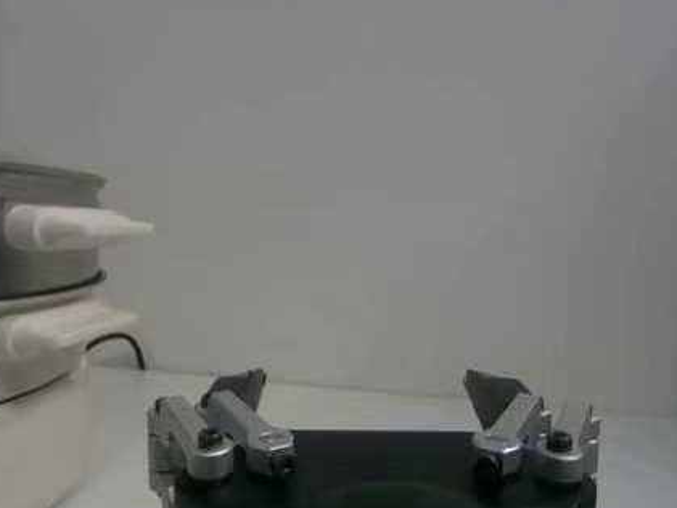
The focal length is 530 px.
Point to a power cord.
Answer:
(135, 344)

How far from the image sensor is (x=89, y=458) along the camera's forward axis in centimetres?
38.3

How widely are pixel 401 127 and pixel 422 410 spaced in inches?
12.35

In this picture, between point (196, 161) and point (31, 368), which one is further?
point (196, 161)

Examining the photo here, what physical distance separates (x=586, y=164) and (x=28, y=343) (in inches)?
21.70

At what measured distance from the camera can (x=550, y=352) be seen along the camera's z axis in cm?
59.9

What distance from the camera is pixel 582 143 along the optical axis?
0.577 meters

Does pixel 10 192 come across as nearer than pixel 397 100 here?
Yes

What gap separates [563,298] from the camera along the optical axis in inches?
23.35

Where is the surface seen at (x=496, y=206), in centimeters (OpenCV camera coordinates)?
(17.8, -5.3, 59.2)

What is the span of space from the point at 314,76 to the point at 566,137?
291 millimetres

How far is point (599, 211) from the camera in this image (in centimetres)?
58.1

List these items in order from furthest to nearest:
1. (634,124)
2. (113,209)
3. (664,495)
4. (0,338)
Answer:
(113,209) > (634,124) > (664,495) > (0,338)

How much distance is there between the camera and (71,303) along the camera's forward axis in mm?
328

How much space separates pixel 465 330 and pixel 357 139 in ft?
0.827

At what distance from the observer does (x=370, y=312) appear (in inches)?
24.24

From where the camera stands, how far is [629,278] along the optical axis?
0.585 metres

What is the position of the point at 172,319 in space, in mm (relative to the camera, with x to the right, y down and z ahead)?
(-202, 79, 642)
